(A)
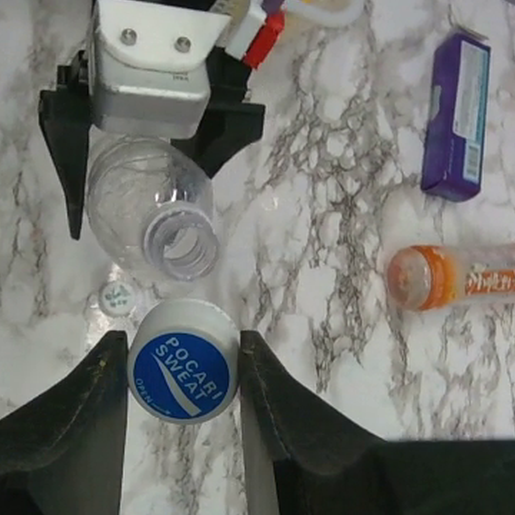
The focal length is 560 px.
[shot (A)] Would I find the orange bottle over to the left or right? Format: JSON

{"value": "right"}

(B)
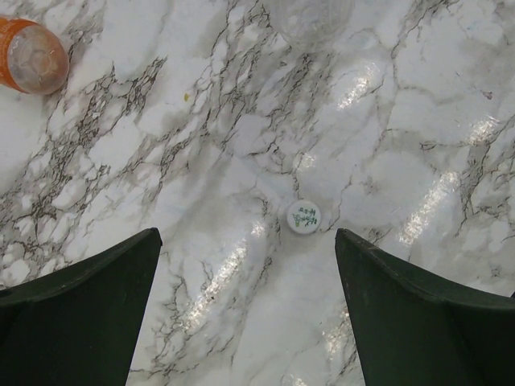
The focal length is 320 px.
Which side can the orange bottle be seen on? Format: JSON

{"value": "left"}

